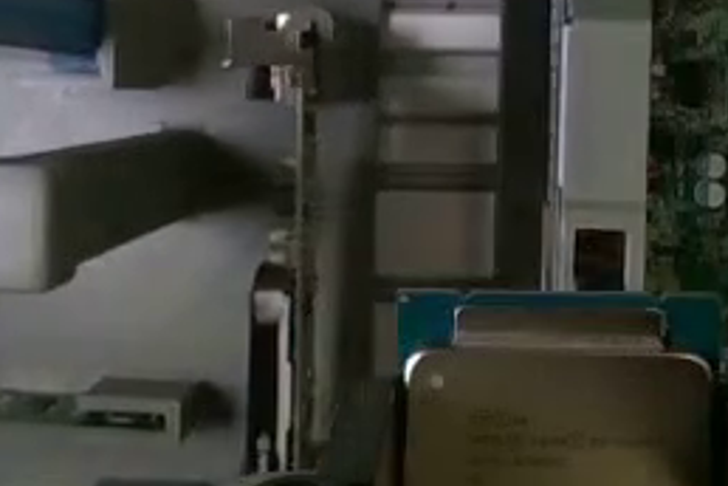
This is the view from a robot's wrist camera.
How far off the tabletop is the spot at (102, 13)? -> 0.042 m
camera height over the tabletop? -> 0.384 m
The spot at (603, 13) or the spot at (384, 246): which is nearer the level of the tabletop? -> the spot at (384, 246)
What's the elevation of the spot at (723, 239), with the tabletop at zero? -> 0.017 m
